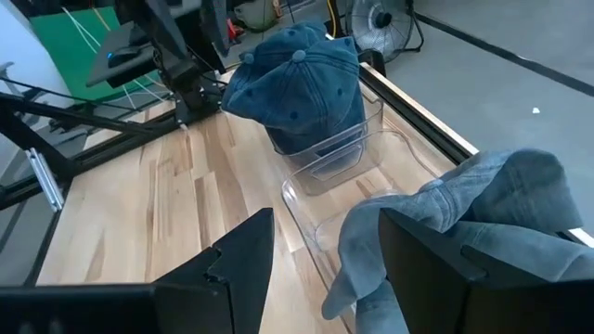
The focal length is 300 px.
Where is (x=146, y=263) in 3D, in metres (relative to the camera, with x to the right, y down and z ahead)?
(-0.259, 0.160, 0.491)

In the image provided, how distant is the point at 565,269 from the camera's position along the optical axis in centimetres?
18.7

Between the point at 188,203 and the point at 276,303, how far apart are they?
10.81 inches

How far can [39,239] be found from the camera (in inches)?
24.44

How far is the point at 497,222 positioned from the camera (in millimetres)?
240

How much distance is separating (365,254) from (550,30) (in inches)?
103.74

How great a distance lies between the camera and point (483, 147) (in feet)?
5.016

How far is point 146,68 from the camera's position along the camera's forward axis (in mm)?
1041

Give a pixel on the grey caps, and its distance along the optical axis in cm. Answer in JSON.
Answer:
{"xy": [492, 209], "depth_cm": 24.2}

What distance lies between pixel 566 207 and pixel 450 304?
0.216m

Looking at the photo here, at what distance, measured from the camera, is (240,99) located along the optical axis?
400 millimetres

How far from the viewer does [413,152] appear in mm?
488

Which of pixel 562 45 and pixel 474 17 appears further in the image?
pixel 474 17

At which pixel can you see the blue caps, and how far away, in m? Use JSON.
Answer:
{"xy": [302, 88], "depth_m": 0.370}

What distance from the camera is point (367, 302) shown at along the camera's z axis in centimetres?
22.5

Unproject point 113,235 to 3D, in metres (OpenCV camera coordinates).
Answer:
(-0.358, 0.129, 0.562)

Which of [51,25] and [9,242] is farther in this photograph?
[51,25]

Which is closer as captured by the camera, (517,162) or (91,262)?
(517,162)

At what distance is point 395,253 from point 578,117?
1956 mm
